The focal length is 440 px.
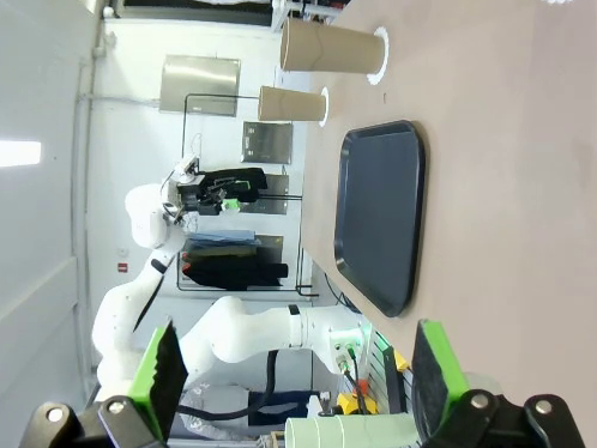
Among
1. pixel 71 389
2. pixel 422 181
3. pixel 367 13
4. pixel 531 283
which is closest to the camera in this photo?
pixel 531 283

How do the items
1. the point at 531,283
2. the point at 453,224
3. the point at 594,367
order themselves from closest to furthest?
the point at 594,367
the point at 531,283
the point at 453,224

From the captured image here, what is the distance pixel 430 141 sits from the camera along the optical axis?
0.497m

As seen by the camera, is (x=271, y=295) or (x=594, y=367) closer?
(x=594, y=367)

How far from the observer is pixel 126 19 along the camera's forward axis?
4.026 meters

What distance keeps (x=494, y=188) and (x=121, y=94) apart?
440.1cm

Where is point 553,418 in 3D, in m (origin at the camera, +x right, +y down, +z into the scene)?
(0.060, 0.046, 0.083)

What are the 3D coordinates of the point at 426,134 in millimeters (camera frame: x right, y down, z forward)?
(157, -109, 510)

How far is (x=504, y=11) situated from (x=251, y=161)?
4102 millimetres

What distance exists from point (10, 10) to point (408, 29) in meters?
2.944

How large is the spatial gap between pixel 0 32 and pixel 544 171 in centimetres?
310.2

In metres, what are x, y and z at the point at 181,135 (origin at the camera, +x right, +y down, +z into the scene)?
(-1.177, -0.884, 4.213)

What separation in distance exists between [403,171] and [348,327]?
0.600 meters

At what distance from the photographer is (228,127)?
14.083 ft

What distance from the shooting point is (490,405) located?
0.298 feet

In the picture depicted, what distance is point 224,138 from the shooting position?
4.292 m

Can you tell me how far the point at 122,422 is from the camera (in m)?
0.091

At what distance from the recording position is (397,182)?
1.927ft

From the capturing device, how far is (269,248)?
446.0 centimetres

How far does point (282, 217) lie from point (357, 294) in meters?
3.762

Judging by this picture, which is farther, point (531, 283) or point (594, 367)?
point (531, 283)

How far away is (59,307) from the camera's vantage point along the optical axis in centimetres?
345.8
